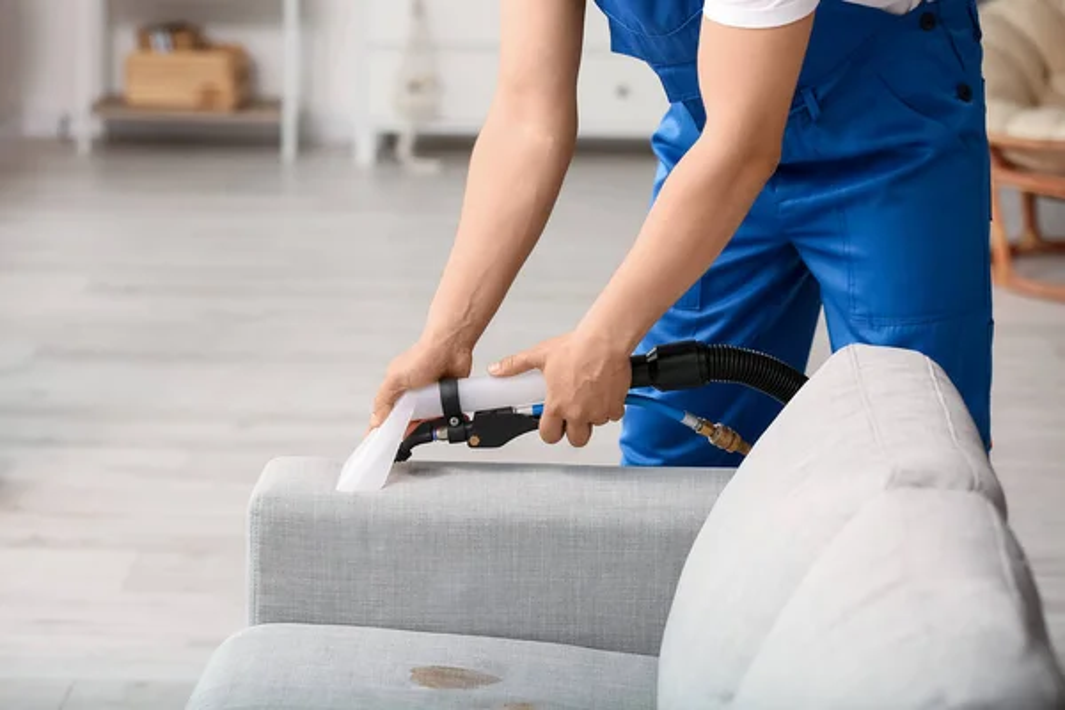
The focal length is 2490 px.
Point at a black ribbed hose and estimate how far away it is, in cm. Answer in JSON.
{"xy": [714, 370], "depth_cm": 206.5}
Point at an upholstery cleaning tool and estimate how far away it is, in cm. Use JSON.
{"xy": [529, 391], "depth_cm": 204.8}
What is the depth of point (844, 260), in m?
2.136
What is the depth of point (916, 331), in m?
2.129
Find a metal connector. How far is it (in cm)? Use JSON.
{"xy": [719, 435], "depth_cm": 213.0}
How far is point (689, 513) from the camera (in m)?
2.028
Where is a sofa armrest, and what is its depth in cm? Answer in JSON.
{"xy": [480, 551], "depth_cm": 202.9}
